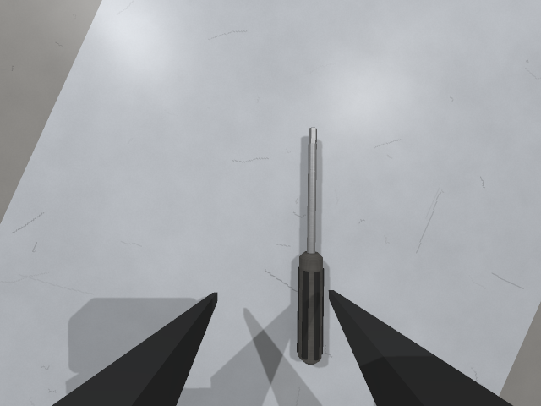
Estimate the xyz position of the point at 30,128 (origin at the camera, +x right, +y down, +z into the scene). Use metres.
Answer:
(-0.156, -0.048, 0.150)

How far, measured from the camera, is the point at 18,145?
14.9 centimetres

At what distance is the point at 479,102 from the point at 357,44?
9.2 centimetres

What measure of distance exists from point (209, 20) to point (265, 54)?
0.043 m

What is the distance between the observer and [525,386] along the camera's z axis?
0.528 ft

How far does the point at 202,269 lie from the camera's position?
0.153 metres

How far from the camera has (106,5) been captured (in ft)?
0.490

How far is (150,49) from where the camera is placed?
150mm

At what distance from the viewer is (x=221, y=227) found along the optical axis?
0.501 ft

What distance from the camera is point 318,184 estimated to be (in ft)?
0.506

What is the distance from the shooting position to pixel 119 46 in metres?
0.150

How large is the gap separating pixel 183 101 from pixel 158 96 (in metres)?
0.017

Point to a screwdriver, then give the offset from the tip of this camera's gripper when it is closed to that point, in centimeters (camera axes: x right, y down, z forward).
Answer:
(310, 275), offset (2.3, -0.8, 1.0)

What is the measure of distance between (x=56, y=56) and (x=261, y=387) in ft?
0.839

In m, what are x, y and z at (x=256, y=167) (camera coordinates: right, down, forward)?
(-0.009, -0.023, 0.153)
